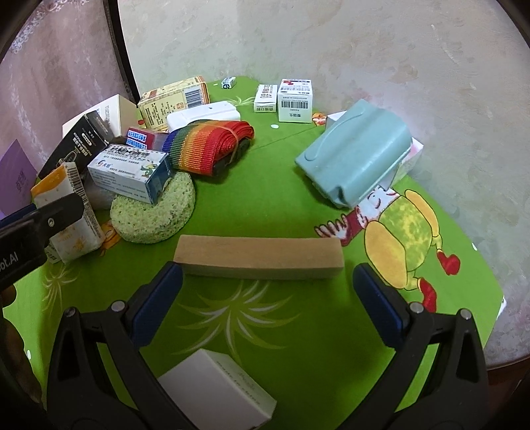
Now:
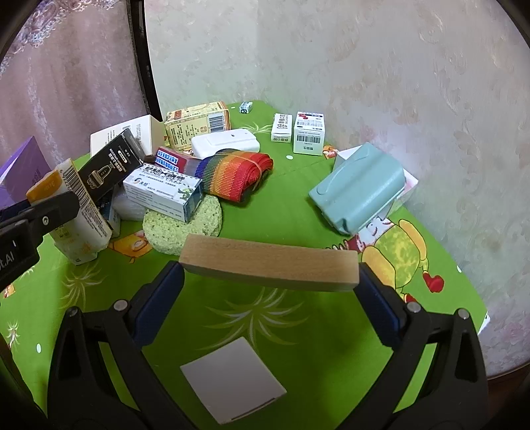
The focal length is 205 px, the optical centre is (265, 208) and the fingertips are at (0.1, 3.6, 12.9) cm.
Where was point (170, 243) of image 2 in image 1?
[135, 230]
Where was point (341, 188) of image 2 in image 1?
[333, 150]
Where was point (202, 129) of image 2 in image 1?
[179, 105]
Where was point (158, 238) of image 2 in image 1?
[124, 225]
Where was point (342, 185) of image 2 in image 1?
[335, 147]
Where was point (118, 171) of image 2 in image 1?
[83, 156]
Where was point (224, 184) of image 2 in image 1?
[193, 156]
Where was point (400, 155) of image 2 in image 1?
[401, 114]
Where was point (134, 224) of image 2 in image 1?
[105, 212]
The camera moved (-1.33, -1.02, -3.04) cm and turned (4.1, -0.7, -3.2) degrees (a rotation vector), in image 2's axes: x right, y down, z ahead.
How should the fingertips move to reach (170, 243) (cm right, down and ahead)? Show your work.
Match in image 1: (135, 230)
Lens distortion: too large to triangulate
Depth by eye ≈ 15.5 cm
Right of the camera ≈ -7.9 cm
Down from the camera ≈ 2.9 cm
Offset = (right, down, depth) - fingertips = (-7.9, 2.9, 15.5) - (0.1, 3.6, 12.9) = (-8.0, -0.7, 2.6) cm
Between the fingers? no
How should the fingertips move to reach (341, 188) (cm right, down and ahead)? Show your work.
Match in image 1: (333, 150)
Lens distortion: too large to triangulate
Depth by eye ≈ 16.7 cm
Right of the camera ≈ 6.5 cm
Down from the camera ≈ -1.8 cm
Offset = (right, down, depth) - fingertips = (6.5, -1.8, 16.7) - (0.1, 3.6, 12.9) = (6.4, -5.4, 3.8) cm
Between the fingers? no
